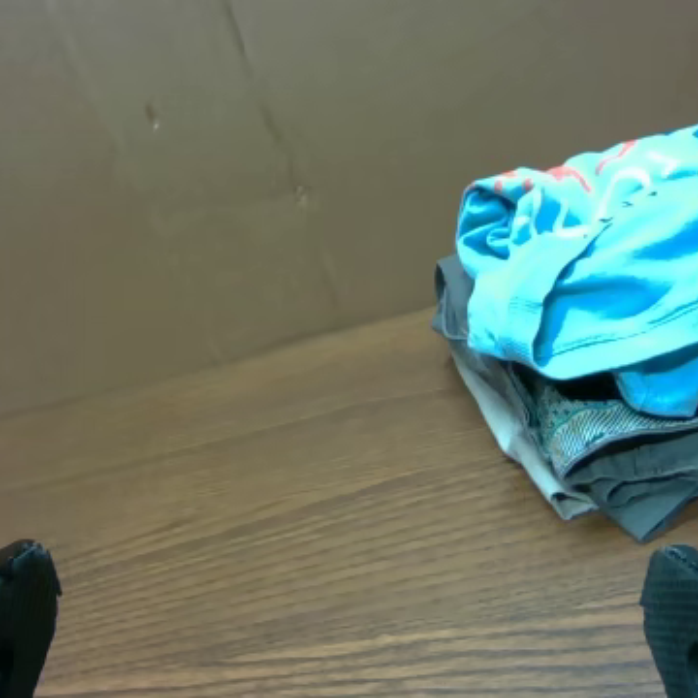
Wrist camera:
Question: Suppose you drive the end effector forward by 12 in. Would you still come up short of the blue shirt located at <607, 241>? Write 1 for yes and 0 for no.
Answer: 0

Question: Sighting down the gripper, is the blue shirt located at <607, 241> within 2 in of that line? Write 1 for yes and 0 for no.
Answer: 0

